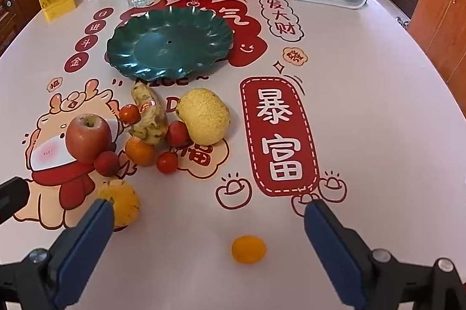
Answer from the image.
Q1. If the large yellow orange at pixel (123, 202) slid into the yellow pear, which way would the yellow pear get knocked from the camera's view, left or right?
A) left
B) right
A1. B

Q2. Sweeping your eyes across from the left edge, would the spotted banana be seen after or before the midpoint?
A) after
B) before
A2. B

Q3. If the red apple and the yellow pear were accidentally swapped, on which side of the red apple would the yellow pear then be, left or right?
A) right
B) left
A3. B

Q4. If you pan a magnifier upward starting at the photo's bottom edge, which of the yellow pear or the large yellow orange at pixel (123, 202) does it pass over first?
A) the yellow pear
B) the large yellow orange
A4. B

